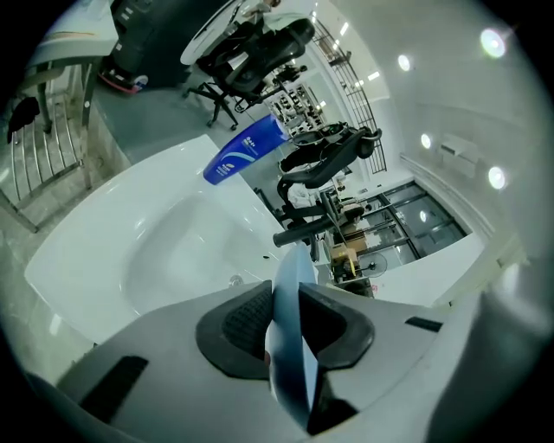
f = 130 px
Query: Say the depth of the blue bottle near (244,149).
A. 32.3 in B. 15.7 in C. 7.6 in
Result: C. 7.6 in
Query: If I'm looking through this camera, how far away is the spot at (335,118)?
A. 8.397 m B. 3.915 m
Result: B. 3.915 m
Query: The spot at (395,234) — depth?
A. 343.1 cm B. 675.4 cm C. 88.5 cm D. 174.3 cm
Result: A. 343.1 cm
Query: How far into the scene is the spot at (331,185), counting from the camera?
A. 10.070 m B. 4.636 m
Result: B. 4.636 m
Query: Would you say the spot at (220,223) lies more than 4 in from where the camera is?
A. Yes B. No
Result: A. Yes
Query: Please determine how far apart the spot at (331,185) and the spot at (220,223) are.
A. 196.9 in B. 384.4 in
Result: A. 196.9 in
